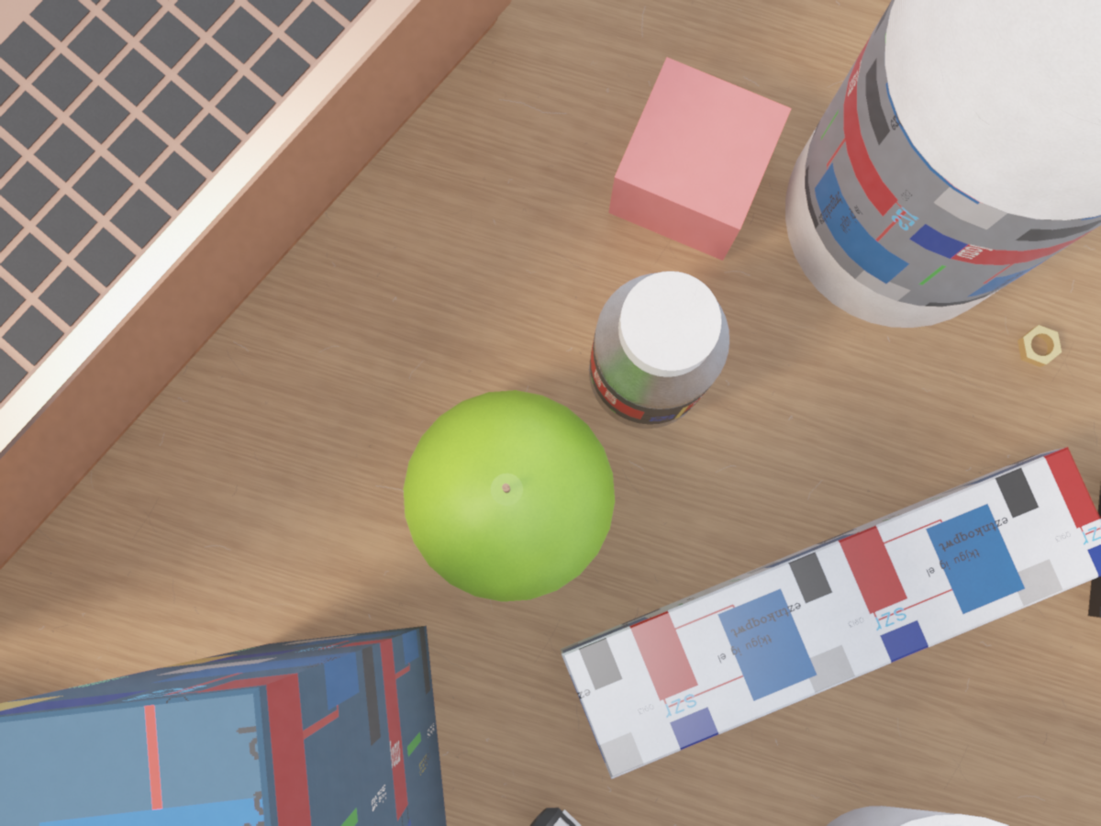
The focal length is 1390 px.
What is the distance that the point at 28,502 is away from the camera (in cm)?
42.0

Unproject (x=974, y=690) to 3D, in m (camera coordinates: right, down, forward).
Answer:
(0.153, 0.100, 0.500)

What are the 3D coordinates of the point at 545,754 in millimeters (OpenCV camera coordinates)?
(-2, 122, 497)

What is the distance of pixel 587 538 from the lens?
455 mm

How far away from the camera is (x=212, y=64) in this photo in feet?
1.687

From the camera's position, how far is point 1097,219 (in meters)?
0.370

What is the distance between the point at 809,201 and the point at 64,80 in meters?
0.275

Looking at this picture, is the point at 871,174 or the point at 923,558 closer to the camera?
the point at 871,174

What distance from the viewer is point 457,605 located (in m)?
0.504

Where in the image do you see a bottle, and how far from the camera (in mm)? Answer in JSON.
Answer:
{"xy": [657, 349], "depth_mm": 414}

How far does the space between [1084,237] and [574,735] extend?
0.265m

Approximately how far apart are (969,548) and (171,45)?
0.339 metres

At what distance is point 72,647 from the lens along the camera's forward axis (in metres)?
0.501

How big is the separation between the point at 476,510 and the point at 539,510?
0.020m

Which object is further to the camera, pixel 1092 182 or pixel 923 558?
pixel 923 558

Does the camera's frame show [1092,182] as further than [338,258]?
No

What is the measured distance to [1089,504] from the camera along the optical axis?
471 mm

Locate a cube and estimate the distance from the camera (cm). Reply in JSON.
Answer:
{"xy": [696, 159], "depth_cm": 47.6}

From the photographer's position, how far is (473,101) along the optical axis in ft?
1.727
